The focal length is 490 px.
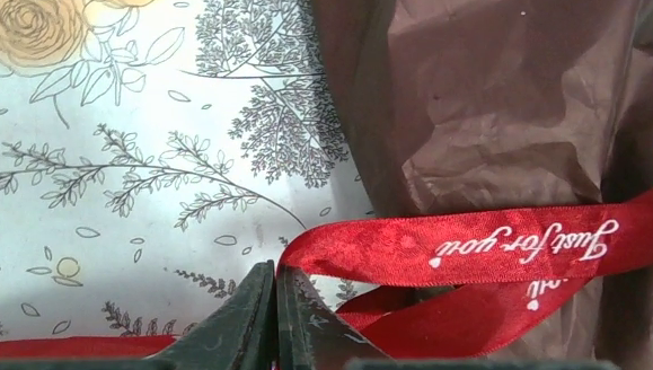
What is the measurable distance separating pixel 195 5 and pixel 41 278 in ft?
0.394

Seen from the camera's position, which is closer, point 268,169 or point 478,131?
point 478,131

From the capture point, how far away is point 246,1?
7.99 inches

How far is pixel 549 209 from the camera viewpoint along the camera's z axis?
0.557 ft

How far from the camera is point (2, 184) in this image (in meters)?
0.161

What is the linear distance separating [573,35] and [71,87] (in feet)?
0.571

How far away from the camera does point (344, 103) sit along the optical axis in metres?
0.195

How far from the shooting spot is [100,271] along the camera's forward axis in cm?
16.9

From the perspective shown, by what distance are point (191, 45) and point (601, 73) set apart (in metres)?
0.146

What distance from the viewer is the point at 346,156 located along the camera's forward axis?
0.694ft

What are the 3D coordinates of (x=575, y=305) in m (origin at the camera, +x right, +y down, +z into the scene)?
(0.091, 0.044, 0.183)

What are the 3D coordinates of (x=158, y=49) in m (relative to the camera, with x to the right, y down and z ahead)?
(-0.066, -0.053, 0.187)

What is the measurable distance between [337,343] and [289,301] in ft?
0.084

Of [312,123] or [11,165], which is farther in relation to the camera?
[312,123]

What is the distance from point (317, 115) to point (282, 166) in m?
0.027

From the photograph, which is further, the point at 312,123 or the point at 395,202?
the point at 312,123

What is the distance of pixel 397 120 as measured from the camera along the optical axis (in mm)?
168

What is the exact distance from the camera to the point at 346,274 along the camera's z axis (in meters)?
0.157

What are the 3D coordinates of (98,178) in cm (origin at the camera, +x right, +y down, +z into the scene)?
(-8.5, -0.2, 17.3)

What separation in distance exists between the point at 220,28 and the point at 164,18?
22 mm

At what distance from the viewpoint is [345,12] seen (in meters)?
0.192
